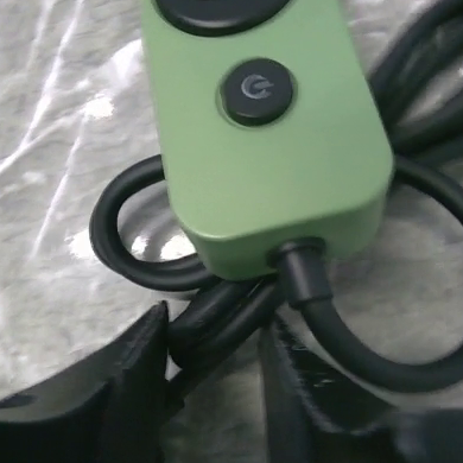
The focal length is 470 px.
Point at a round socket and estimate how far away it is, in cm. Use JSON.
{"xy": [205, 5], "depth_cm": 11.5}
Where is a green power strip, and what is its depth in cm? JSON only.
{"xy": [277, 152], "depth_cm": 10.3}
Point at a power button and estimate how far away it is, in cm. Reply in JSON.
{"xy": [258, 88], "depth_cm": 10.5}
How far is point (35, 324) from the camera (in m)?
0.166
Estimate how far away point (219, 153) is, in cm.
10.6
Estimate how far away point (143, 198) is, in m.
0.166
